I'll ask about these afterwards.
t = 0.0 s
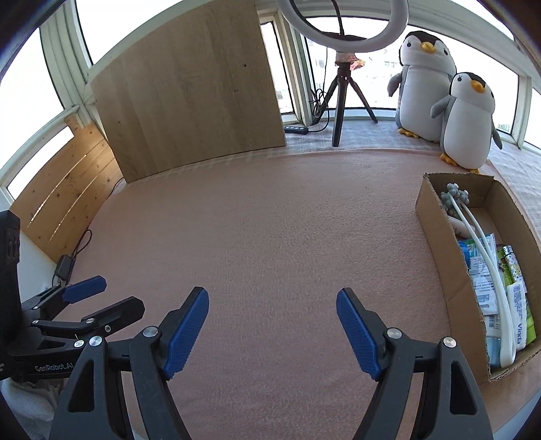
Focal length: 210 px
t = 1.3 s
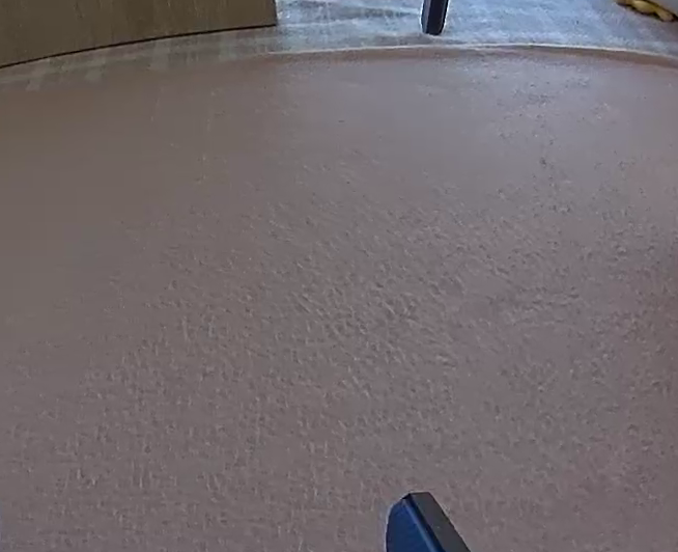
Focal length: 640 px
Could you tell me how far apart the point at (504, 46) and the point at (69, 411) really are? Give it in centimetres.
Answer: 35.9 cm
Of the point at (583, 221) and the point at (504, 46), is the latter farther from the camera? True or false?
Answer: true
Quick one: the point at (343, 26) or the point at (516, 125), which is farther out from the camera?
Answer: That's the point at (343, 26).
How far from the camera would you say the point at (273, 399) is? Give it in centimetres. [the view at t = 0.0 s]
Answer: It's 15.8 cm away.
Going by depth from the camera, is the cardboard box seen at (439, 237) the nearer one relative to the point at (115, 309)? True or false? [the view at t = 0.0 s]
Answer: false
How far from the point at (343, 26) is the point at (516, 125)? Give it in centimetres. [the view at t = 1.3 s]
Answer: Approximately 15.9 cm.
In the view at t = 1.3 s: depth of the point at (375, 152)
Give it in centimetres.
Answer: Around 34.2 cm.
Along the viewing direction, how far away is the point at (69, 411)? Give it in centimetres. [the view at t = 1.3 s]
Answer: Approximately 24.0 cm.
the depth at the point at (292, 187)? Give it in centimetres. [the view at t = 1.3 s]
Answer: It's about 32.5 cm away.
